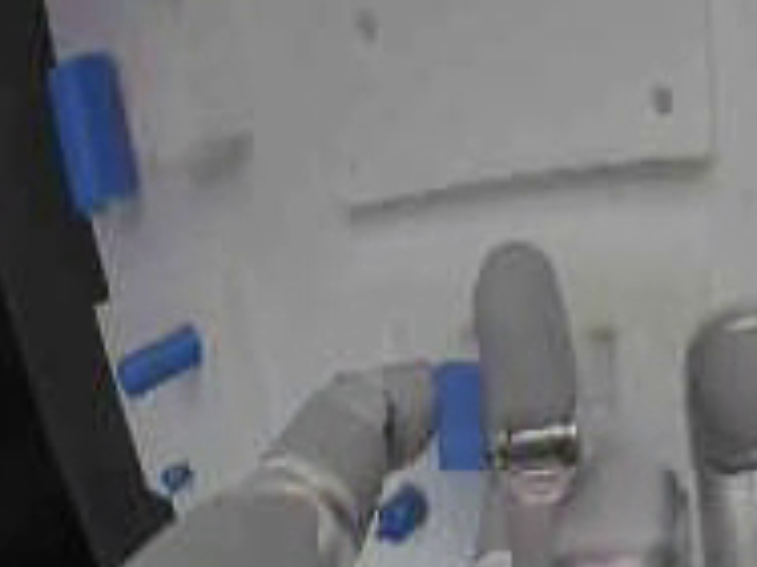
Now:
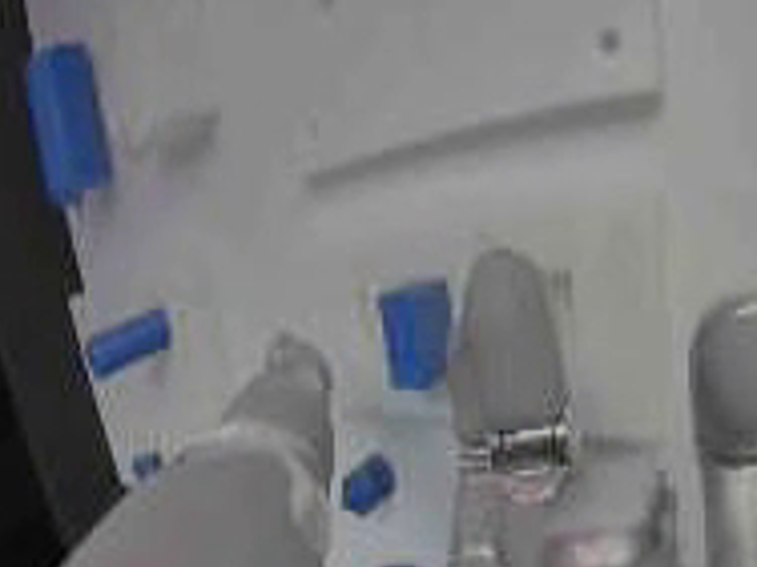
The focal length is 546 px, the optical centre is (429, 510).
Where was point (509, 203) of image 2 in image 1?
[555, 250]
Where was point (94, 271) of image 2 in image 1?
[122, 286]
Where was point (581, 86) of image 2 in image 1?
[633, 142]
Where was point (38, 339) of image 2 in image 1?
[65, 357]
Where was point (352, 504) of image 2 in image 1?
[387, 532]
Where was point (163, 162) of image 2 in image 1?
[193, 182]
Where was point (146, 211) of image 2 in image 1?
[176, 228]
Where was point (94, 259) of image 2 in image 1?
[122, 274]
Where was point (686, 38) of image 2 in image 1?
[738, 96]
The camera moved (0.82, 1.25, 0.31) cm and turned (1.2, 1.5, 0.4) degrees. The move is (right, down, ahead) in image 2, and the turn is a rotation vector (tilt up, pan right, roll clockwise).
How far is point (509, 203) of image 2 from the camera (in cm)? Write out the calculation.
In image 1: (555, 250)
Lens distortion: too large to triangulate
Depth by eye: about 13.4 cm
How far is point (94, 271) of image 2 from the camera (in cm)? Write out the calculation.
In image 1: (122, 286)
Lens distortion: too large to triangulate
Depth by eye: about 26.8 cm
